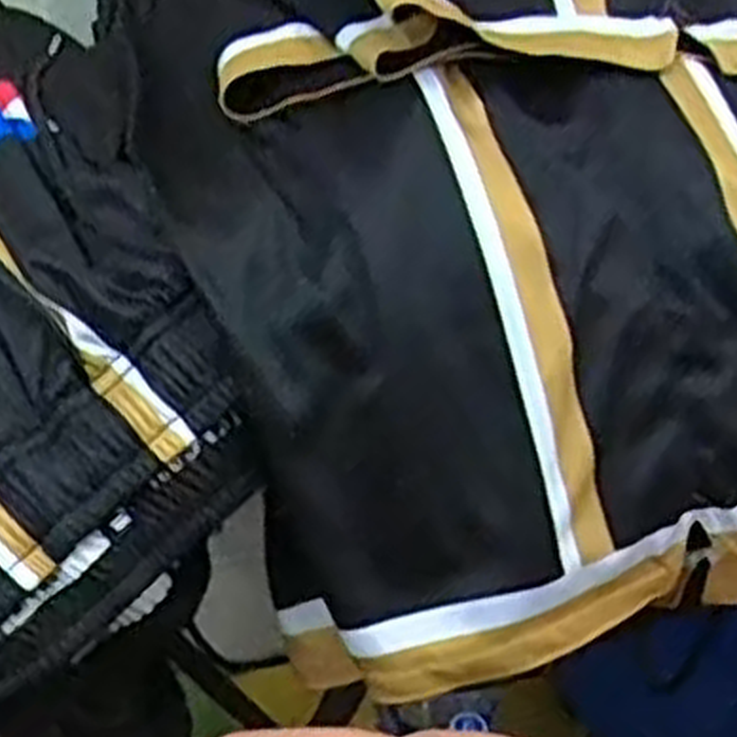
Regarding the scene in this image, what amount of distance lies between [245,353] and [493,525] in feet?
0.379

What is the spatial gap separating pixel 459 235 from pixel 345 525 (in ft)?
0.389

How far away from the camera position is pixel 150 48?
0.562 meters

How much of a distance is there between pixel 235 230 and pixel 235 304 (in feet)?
0.096

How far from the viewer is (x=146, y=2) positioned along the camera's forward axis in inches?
23.21

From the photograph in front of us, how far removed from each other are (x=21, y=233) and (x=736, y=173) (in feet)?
0.924

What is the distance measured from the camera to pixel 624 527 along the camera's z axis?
457 mm

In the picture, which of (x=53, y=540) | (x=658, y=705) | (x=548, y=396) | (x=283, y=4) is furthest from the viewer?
(x=658, y=705)

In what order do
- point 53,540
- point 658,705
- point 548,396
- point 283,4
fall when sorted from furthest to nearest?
point 658,705 > point 283,4 > point 548,396 > point 53,540

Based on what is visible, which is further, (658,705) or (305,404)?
(658,705)

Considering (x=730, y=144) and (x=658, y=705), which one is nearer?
(x=730, y=144)

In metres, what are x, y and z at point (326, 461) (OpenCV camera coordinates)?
(-0.016, 0.036, 0.437)

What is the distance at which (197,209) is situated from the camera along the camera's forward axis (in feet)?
1.467

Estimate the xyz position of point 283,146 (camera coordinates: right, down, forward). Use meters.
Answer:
(-0.033, -0.085, 0.463)

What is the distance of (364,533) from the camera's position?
44.1 cm

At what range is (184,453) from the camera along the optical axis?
1.396ft

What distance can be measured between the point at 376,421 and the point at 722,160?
7.11 inches

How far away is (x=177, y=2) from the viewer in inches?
22.31

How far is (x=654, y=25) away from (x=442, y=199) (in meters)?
0.125

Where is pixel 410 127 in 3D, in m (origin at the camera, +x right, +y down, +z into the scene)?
(0.016, -0.091, 0.457)

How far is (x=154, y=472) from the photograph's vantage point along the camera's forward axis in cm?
41.3

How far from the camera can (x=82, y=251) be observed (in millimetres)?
437

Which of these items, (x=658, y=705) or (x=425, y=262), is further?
(x=658, y=705)
